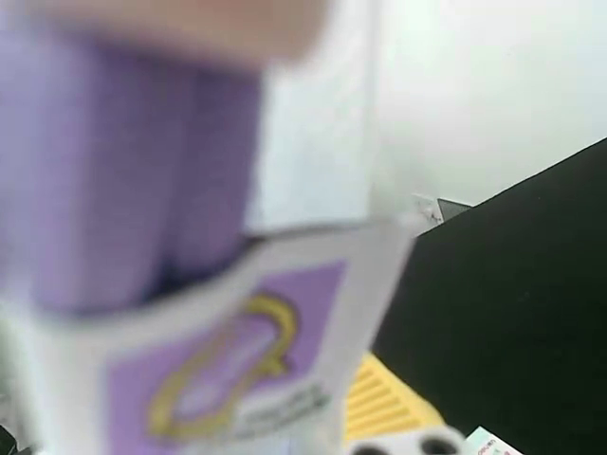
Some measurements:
[request] Does the surface at <525, 331> or the surface at <579, 397> sit farther from the camera?
[reply] surface at <525, 331>
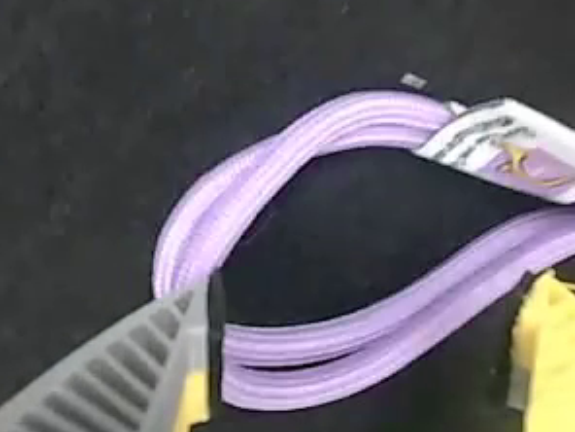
[request] Does the surface at <121, 257> or the surface at <90, 403> sit farther from the camera?
[reply] surface at <121, 257>
